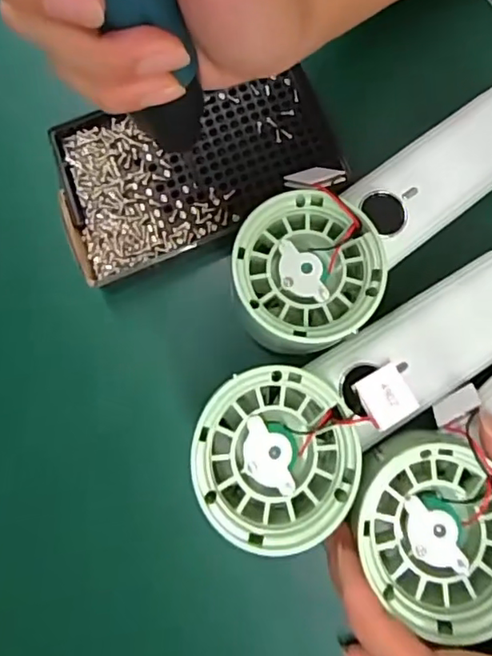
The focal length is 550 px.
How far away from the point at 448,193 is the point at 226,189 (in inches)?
4.36

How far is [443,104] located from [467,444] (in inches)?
8.26

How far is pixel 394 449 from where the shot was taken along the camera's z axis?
0.790ft

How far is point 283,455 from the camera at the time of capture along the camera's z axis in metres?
0.238

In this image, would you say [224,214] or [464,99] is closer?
[224,214]

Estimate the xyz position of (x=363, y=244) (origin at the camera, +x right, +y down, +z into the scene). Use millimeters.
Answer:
(51, -39, 235)

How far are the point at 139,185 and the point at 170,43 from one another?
0.135 metres

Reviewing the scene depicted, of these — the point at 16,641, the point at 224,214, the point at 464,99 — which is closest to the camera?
the point at 224,214

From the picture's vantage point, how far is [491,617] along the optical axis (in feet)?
0.734

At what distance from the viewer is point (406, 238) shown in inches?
9.72

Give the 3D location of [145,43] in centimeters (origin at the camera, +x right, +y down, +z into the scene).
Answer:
(-3.0, -8.4, 14.9)

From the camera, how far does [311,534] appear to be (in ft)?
0.744

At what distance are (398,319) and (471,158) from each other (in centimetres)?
8.6

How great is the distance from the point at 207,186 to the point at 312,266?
8.0 centimetres

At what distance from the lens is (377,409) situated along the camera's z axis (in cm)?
23.6

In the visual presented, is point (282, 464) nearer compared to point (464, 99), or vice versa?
point (282, 464)

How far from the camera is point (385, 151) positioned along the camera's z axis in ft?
1.100

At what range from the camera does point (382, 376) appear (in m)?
0.241

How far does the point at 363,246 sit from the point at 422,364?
0.187ft

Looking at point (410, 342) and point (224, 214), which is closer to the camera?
point (410, 342)

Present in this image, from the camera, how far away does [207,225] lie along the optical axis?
0.278 m

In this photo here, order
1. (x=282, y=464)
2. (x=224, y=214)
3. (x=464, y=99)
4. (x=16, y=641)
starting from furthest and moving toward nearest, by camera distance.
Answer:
(x=16, y=641)
(x=464, y=99)
(x=224, y=214)
(x=282, y=464)

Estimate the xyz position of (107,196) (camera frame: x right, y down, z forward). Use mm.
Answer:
(-71, -71, 281)
